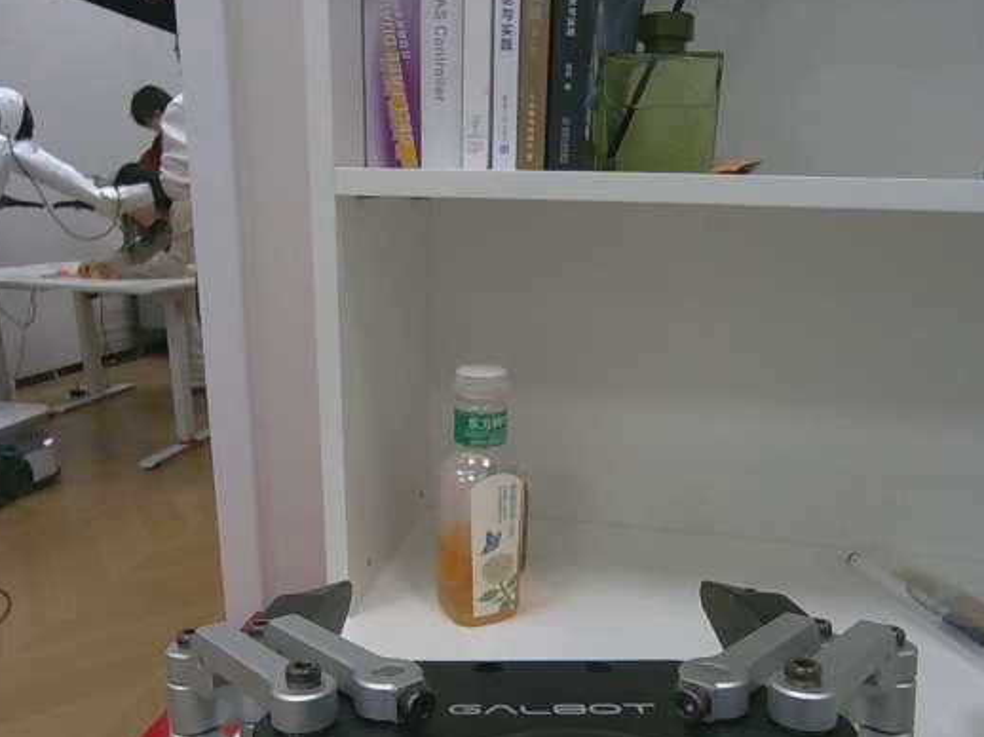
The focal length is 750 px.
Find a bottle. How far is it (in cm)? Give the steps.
Position in the image: (479, 557)
Edges: (478, 624), (486, 366)
Span in the image = √((486 − 478)² + (624 − 366)²) = 258 px
Physical span ≈ 20.5 cm
Depth = focal length × physical span / span in the image = 750 × 20.5 / 258 = 59.6 cm
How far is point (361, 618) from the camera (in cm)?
59.9
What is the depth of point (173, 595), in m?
2.083
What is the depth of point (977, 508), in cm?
71.4
